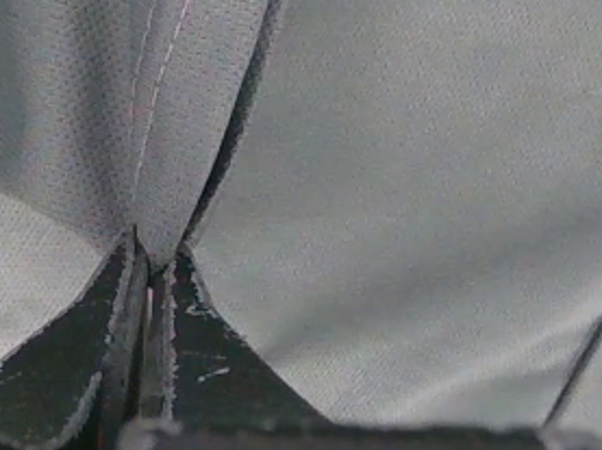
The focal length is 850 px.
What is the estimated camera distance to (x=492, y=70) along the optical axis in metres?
0.21

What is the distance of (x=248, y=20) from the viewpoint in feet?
0.46

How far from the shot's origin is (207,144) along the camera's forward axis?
0.14m

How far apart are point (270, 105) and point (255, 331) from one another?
6.2 centimetres

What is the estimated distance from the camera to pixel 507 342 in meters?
0.24

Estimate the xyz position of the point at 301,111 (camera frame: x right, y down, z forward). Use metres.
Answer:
(0.000, -0.027, 0.200)

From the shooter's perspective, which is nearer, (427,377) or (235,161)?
(235,161)

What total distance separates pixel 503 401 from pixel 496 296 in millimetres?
35

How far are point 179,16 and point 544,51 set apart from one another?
4.06 inches

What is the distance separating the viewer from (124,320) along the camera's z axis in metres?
0.10

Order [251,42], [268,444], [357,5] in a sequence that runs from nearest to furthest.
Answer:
[268,444]
[251,42]
[357,5]

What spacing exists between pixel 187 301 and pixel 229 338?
1.4 cm

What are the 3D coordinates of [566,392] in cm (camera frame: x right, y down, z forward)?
(7.4, 4.7, 25.7)

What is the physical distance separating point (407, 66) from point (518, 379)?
10.1 centimetres

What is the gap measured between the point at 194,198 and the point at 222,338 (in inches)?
1.95

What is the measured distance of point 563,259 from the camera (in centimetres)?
23.5

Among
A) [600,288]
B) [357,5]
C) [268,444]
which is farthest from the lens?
[600,288]

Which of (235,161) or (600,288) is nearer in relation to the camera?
(235,161)

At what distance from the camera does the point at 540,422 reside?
25.9cm

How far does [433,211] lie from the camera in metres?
0.22

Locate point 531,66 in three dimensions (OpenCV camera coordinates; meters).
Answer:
(0.054, -0.038, 0.207)

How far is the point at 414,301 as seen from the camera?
23.1cm
